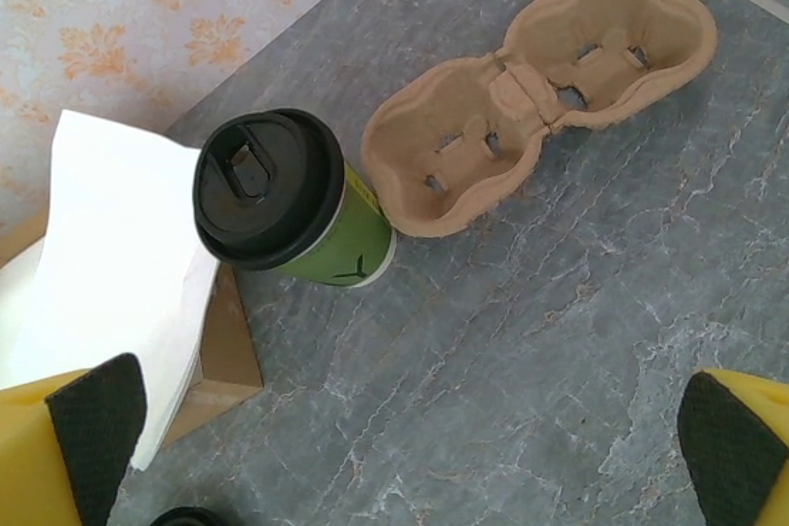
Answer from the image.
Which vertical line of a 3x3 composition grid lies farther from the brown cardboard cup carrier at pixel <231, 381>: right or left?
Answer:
Right
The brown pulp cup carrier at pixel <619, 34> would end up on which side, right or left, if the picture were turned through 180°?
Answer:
Left
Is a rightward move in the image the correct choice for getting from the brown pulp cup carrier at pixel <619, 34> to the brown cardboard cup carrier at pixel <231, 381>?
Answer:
No
